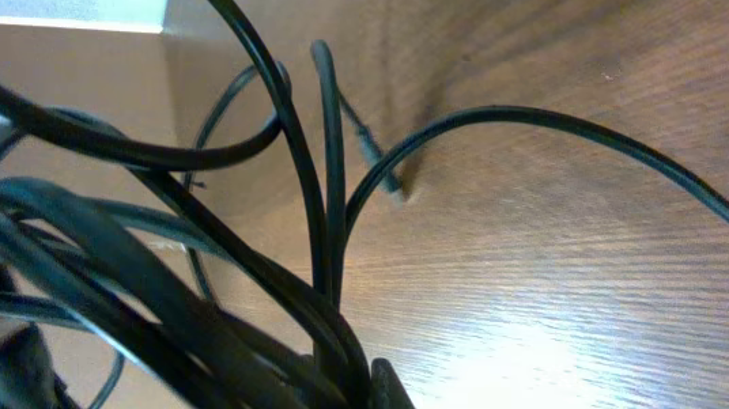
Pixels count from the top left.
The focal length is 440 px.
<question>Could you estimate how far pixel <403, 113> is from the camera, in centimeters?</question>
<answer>22.3 cm</answer>
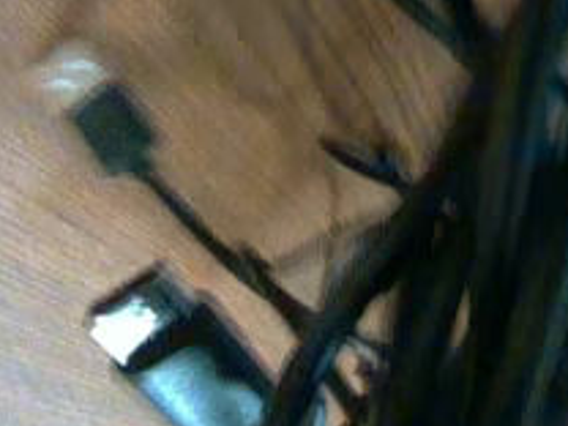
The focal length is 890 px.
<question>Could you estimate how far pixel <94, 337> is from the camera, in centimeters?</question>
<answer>26.8 cm</answer>
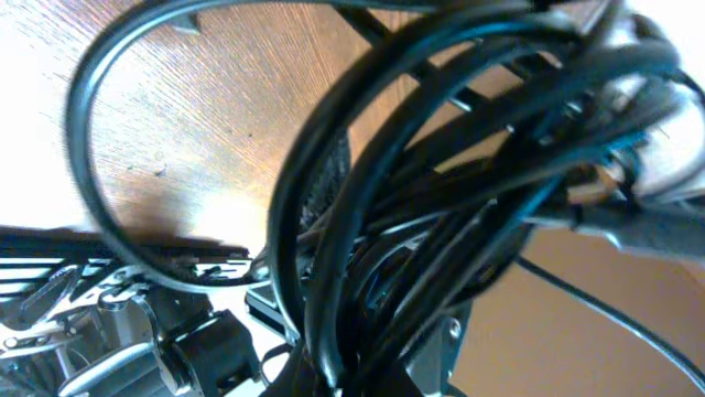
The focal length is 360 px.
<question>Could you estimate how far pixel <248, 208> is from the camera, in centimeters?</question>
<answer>45.3 cm</answer>
